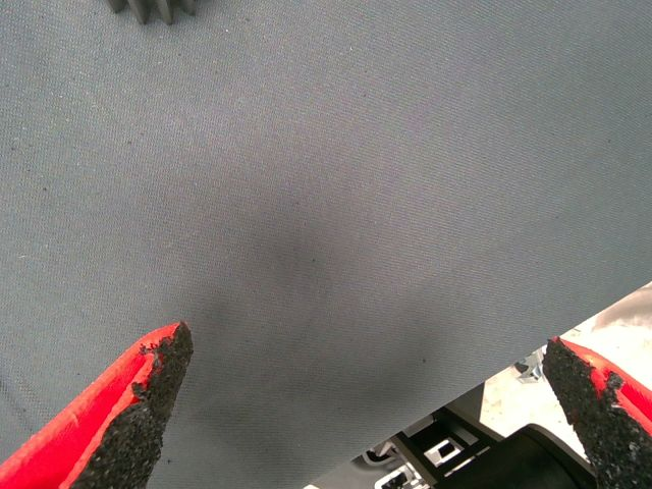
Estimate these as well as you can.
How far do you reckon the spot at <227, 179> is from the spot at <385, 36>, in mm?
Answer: 81 mm
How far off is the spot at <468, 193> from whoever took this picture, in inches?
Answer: 6.7 in
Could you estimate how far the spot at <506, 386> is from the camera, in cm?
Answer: 110.3 cm
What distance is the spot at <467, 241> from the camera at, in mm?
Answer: 174 mm
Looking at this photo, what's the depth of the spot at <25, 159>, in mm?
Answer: 123 mm
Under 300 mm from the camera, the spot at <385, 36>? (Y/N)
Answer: Y
